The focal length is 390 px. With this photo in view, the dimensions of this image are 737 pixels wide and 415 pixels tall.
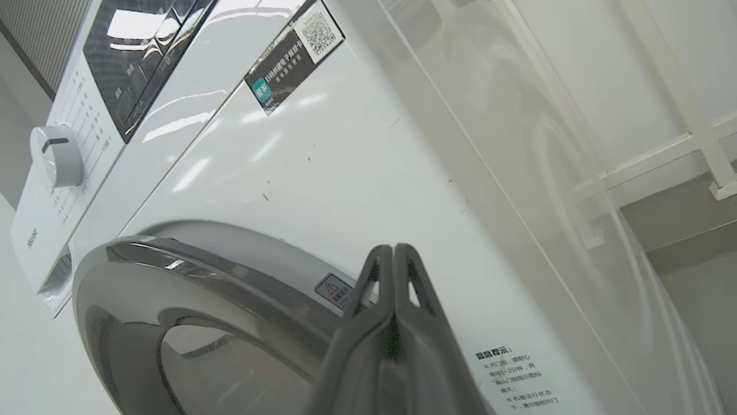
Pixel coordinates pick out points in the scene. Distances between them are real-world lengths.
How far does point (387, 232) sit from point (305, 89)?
0.076 meters

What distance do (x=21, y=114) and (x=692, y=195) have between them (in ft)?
6.035

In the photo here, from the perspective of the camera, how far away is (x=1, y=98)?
1111 mm

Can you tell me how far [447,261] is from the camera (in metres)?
0.174

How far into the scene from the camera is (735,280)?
2.425 feet

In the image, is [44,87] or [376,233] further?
[44,87]

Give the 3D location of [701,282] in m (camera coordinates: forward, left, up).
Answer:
(0.785, -0.694, -0.157)

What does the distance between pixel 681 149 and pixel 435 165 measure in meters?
0.980

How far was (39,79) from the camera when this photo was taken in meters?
1.241

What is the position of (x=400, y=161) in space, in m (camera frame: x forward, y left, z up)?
(0.169, -0.014, 0.020)

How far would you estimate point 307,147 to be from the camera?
0.189 meters

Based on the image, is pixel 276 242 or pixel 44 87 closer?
pixel 276 242

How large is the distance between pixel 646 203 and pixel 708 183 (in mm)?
138

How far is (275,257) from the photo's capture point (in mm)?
216

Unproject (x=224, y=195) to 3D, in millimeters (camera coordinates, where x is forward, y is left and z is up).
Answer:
(236, 86, 8)

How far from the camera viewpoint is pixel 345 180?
0.186 metres

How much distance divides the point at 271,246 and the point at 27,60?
1.533 m

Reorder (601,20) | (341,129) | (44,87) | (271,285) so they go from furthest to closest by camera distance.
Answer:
(44,87)
(601,20)
(271,285)
(341,129)

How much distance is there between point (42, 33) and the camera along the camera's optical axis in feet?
3.804

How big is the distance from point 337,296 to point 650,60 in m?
0.985

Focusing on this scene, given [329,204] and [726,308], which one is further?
[726,308]

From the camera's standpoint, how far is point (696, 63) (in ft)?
2.592

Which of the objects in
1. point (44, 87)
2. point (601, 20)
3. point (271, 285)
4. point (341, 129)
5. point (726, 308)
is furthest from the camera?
point (44, 87)
